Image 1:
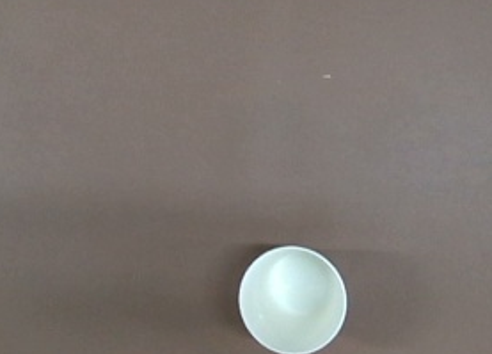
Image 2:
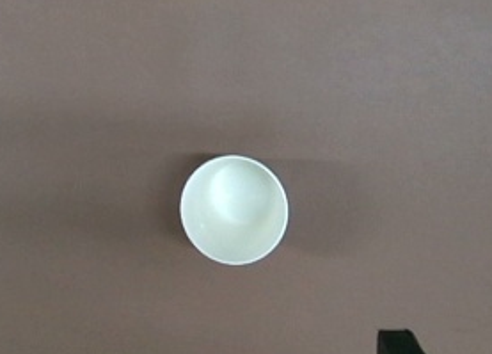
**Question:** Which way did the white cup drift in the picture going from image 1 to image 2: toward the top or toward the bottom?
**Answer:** toward the top

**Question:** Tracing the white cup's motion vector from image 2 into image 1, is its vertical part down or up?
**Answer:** down

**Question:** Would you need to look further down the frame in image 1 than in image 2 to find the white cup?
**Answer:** yes

